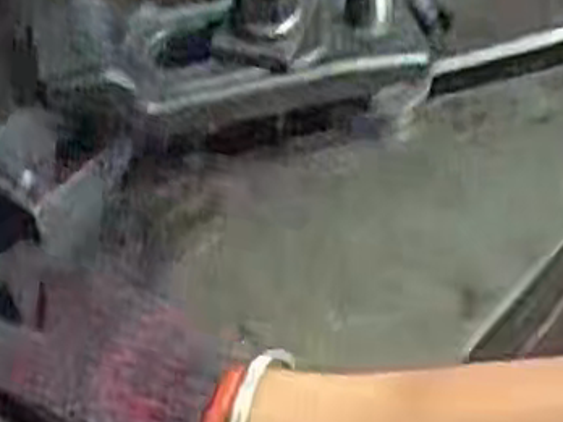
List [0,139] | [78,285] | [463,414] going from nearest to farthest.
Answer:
[463,414] → [78,285] → [0,139]

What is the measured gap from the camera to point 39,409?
0.440 m

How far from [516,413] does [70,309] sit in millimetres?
180

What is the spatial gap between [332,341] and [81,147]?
0.538 ft

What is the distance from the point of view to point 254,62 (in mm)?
547

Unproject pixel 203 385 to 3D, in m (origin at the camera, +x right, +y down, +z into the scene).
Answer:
(-0.031, 0.069, 0.437)

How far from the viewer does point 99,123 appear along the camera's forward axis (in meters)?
0.547

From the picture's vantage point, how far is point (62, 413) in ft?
1.432

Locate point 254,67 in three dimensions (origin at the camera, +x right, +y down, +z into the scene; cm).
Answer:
(-1.3, -7.1, 54.4)

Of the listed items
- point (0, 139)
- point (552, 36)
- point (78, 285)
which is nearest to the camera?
point (78, 285)

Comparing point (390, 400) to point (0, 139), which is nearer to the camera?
point (390, 400)

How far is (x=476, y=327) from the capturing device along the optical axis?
1.771ft

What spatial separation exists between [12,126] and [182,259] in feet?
0.361

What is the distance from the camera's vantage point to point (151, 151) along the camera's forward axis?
21.80 inches

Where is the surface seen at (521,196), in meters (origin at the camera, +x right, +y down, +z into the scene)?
(0.140, -0.009, 0.661)

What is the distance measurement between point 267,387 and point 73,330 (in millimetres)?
84

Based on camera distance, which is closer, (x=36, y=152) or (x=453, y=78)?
(x=36, y=152)

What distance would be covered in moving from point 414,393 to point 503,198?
291 mm

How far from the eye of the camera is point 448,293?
56.5cm

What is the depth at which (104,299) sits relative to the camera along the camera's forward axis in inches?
17.69

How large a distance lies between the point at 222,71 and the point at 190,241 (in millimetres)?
89

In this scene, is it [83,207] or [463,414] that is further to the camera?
[83,207]

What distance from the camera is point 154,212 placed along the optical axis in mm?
565
